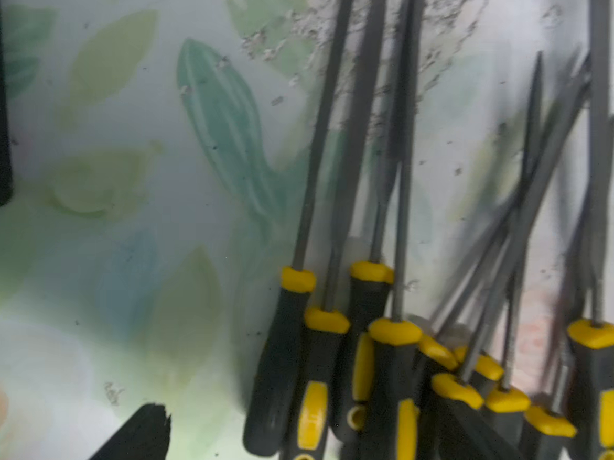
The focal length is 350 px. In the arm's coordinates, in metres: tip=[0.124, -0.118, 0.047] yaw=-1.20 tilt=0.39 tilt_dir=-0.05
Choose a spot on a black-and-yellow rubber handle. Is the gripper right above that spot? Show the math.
Black-and-yellow rubber handle: at (594, 396)
Where the gripper would land: (292, 351)
Error right in the picture ≈ 0.114 m
Error up in the picture ≈ -0.023 m
Picture right, in the arm's axes = (cos(yaw), sin(yaw)) = (cos(-1.20), sin(-1.20)) = (0.362, -0.932)
Picture up, in the arm's axes = (-sin(yaw), cos(yaw)) = (0.932, 0.362)
Move = error right × picture right + error up × picture up = 0.114 × (0.362, -0.932) + (-0.023) × (0.932, 0.362) = (0.020, -0.115) m
Target = tip + move = (0.124, -0.118) + (0.020, -0.115) = (0.144, -0.233) m
Length of the move = √(0.020² + (-0.115)²) = 0.117 m
Lined up (within 0.02 m)? 0.117 ≥ 0.02, so no
